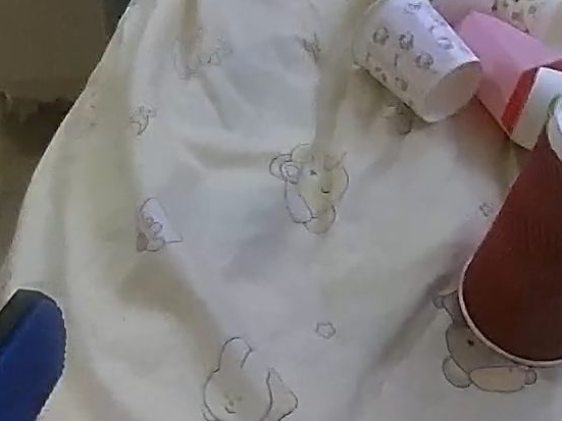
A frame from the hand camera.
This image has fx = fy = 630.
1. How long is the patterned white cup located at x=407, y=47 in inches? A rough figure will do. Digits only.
4
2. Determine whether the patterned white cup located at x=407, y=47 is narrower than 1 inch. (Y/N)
N
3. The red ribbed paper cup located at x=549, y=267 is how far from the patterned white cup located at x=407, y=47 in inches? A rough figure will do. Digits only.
7
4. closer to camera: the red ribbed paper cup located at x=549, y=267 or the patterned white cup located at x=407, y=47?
red ribbed paper cup
